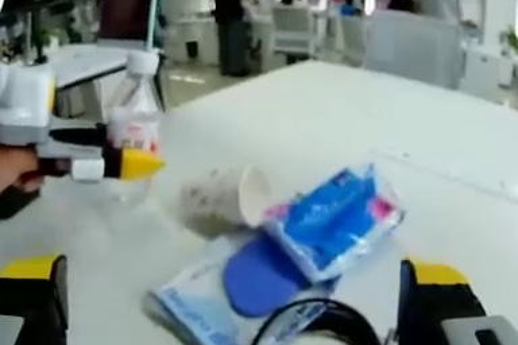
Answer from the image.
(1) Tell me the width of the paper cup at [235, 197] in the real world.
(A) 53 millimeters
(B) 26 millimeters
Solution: (A)
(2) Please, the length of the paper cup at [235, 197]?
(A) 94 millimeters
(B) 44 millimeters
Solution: (A)
